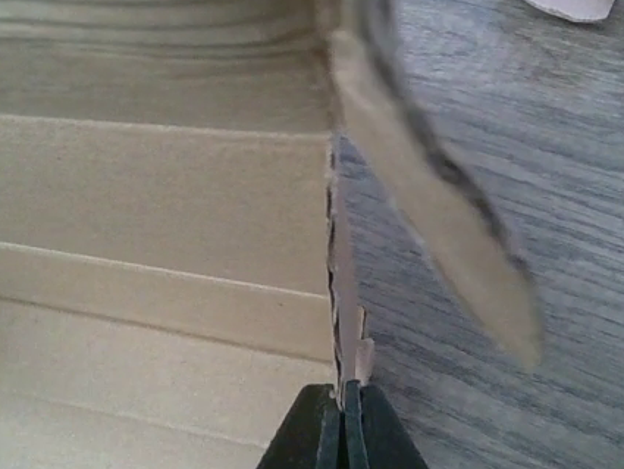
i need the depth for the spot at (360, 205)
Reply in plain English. From the viewpoint of this photo, the spot at (360, 205) is 0.234 m away.
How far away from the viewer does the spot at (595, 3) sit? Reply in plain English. The camera's distance to the spot at (595, 3) comes out to 0.229 m.
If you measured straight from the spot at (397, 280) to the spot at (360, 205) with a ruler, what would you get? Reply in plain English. The vector from the spot at (397, 280) to the spot at (360, 205) has a length of 0.036 m.
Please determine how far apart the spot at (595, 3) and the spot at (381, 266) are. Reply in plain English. A straight line from the spot at (595, 3) to the spot at (381, 266) would be 0.141 m long.
